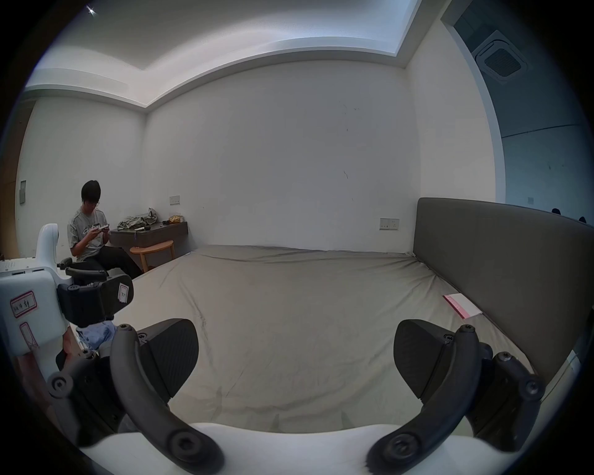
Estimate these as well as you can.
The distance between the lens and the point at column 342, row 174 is 134 centimetres.
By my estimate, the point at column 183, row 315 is 59 centimetres from the camera.
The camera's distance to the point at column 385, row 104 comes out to 112 centimetres.
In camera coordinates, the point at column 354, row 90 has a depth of 114 centimetres.
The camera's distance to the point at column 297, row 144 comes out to 135 centimetres.
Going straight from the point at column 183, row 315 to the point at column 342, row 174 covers 141 centimetres.
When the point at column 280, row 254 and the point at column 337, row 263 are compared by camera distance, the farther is the point at column 280, row 254.
